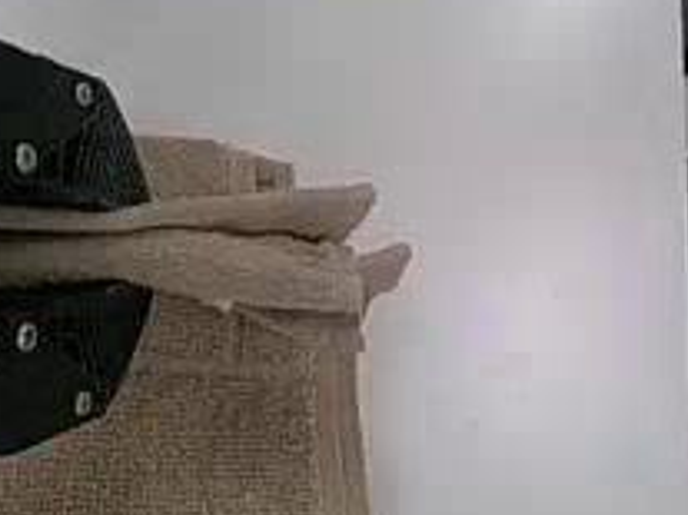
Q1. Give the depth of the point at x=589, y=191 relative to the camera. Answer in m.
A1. 0.408 meters

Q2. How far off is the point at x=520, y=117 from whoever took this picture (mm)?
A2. 409 millimeters

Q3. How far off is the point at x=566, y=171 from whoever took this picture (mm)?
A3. 406 millimeters

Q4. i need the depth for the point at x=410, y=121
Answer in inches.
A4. 14.6 inches

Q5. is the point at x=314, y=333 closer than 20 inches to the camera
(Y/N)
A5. Y

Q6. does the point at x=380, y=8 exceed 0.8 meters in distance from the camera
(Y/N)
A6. N

